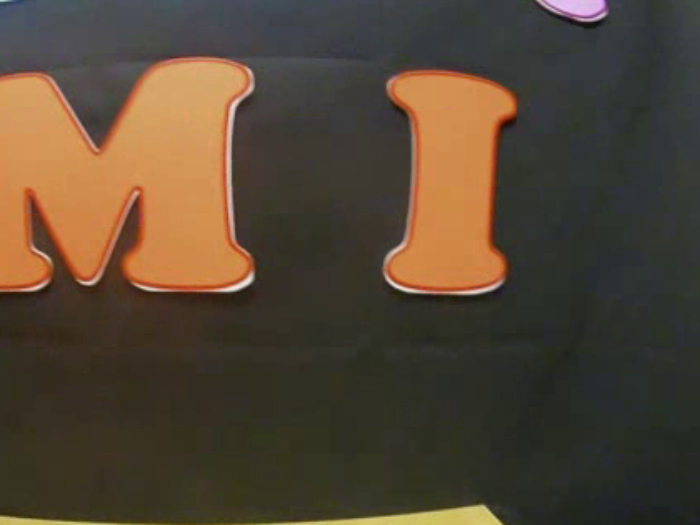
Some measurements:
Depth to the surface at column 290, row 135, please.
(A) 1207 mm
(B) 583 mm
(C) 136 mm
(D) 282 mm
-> B
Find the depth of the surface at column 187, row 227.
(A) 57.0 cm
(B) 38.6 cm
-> A
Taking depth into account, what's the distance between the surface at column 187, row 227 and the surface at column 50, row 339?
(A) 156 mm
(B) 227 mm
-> B
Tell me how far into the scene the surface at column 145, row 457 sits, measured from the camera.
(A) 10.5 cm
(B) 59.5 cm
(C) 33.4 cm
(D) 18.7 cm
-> B
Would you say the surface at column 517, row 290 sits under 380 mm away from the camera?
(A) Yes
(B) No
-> B
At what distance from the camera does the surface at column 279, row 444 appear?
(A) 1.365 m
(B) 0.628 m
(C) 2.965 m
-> B
